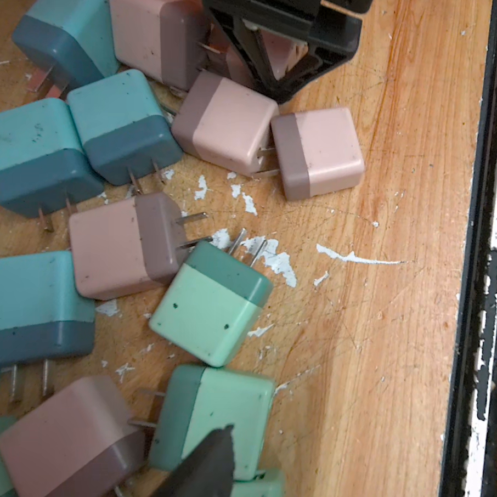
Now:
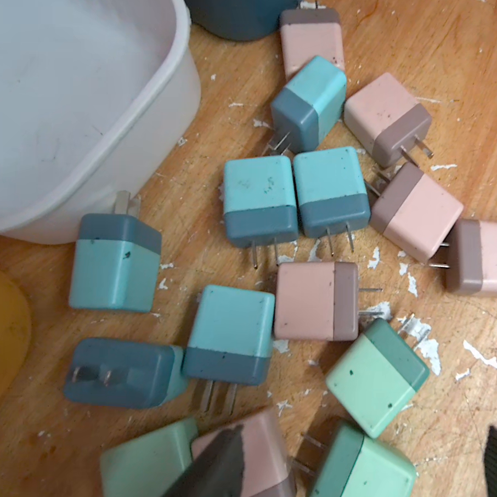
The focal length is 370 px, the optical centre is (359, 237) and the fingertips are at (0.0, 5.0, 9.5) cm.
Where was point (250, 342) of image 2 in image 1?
[45, 307]
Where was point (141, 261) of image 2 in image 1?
out of view
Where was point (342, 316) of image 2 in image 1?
[154, 250]
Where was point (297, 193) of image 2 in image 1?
[78, 135]
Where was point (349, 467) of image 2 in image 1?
[191, 404]
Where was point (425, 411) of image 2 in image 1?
[287, 327]
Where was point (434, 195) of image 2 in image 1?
[238, 97]
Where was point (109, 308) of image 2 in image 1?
out of view
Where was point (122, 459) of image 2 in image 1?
out of view
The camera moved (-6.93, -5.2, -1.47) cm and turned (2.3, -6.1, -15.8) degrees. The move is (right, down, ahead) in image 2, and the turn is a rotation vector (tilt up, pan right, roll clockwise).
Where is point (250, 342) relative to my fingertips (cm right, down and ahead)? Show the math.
Match in image 1: (45, 307)
Lens distortion: small
With the camera's turn undone = (45, 307) rotated by (-2.3, 6.1, 15.8) degrees = (98, 239)
Parallax in x = 98 - 250 = -152 px
Pixels from centre = 98 - 359 = -261 px
Depth = (focal length × move right - pixels from centre × move ahead) / parallax = (370 × (-6.93) - (-261) × (-1.47)) / (-152) = (-2564.1 - 383.67) / (-152) = -2947.77 / (-152) = 19.4 cm
Right of the camera ≈ -5.7 cm
Down from the camera ≈ 5.1 cm
Offset = (right, down, depth) - fingertips = (-5.7, 5.1, 19.4) - (0.0, 5.0, 9.5) = (-5.7, 0.1, 9.9) cm
Would the fingertips close on that exact spot? no
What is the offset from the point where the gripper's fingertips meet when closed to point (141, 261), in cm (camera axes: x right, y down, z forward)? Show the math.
Match in image 1: out of view, so can't triangulate
Depth by eye ≈ 20.1 cm
Right of the camera = (x - centre x) × depth / focal length = (141 - 359) × 20.1 / 370 = -11.8 cm
Down from the camera = (y - centre y) × depth / focal length = (261 - 237) × 20.1 / 370 = 1.3 cm
Offset = (right, down, depth) - fingertips = (-11.8, 1.3, 20.1) - (0.0, 5.0, 9.5) = (-11.8, -3.7, 10.6) cm
Would the fingertips close on that exact spot? no
